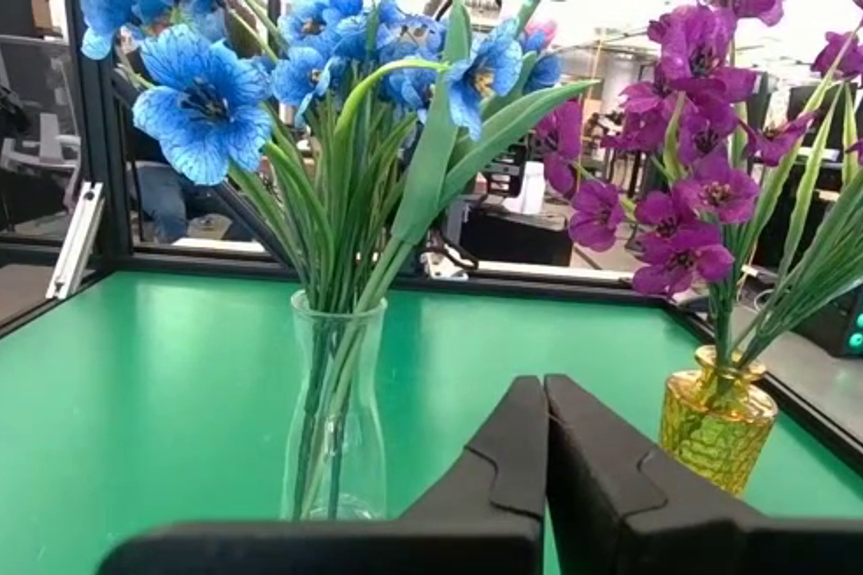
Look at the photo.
Is it true that the magenta flower at column 599, row 216 is closer to the camera than the yellow vase? -> yes
Should the camera swing right or left to carry the magenta flower at column 599, row 216 away from the centre of the view? -> left
Imagine wiping the image blank with a sideways stroke beginning at the right border. Does the yellow vase vanish ahead of the centre point? -> yes
If this image were a map with north pointing up, which of the yellow vase or the magenta flower at column 599, row 216 would lie further north? -> the magenta flower
